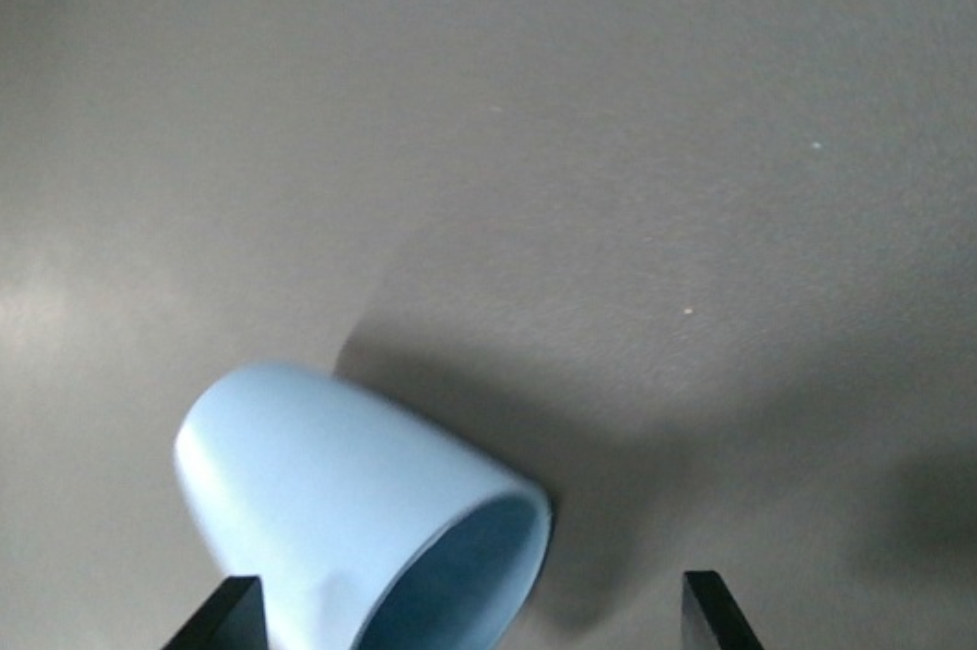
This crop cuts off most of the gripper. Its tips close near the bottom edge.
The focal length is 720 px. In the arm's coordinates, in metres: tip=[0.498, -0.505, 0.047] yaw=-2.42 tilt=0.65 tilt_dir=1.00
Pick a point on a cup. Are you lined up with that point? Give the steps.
Cup: at (351, 527)
Where the gripper would land if lowered straight down: (596, 524)
Offset right in the picture: about -0.037 m
Offset up in the picture: about 0.014 m
Picture right, in the arm's axes = (cos(yaw), sin(yaw)) = (cos(-2.42), sin(-2.42)) = (-0.751, -0.661)
Picture up, in the arm's axes = (-sin(yaw), cos(yaw)) = (0.661, -0.751)
Move = offset right * picture right + offset up * picture up = -0.037 * (-0.751, -0.661) + 0.014 * (0.661, -0.751) = (0.037, 0.014) m
Goal = tip + move = (0.498, -0.505) + (0.037, 0.014) = (0.535, -0.491) m
Length of the move = sqrt(0.037^2 + 0.014^2) = 0.040 m
Lined up (within 0.02 m)? 0.040 >= 0.02, so no
